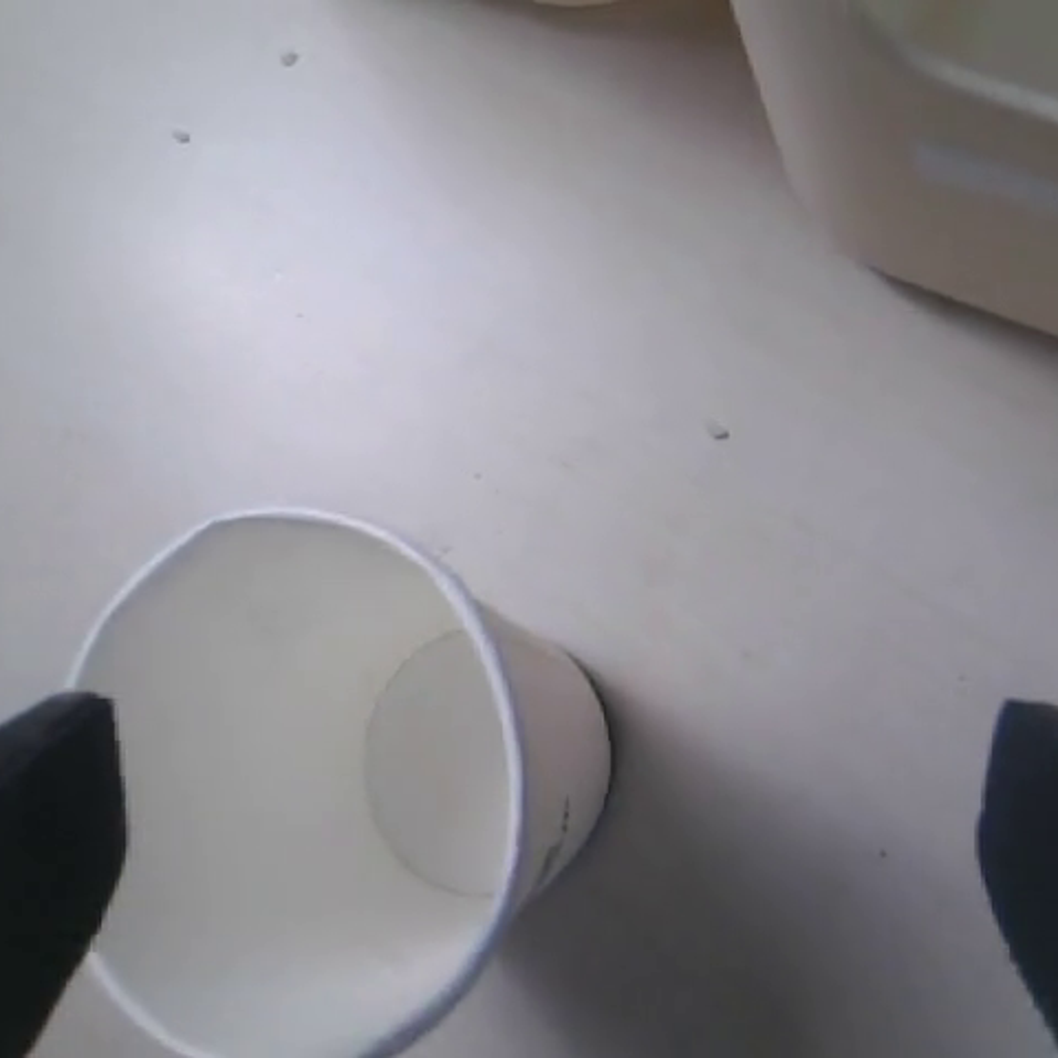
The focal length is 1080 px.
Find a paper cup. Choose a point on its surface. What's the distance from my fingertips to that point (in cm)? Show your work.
Where the fingertips would meet: pixel (559, 771), depth ~ 12.0 cm
Paper cup: pixel (364, 765), depth ~ 23.5 cm
Forward = object depth - fingertip depth = 23.5 - 12.0 = 11.5 cm
Right of the fingertips ~ -4.3 cm
Down from the fingertips ~ 2.9 cm
Distance = sqrt(forward**2 + right**2 + down**2) = sqrt(11.5**2 + (-4.3)**2 + 2.9**2) = 12.6 cm
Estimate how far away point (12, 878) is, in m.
0.098
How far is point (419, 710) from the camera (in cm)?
23.4
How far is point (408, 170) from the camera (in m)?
0.268
